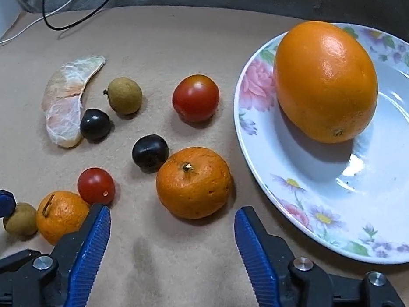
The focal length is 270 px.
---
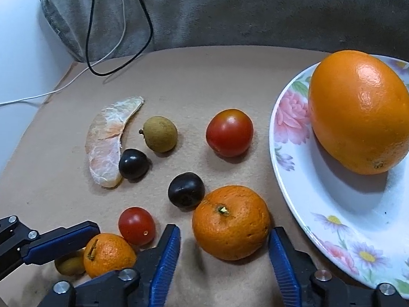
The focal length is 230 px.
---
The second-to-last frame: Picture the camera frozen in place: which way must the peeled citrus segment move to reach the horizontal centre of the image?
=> right
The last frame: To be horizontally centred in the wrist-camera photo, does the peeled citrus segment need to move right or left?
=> right
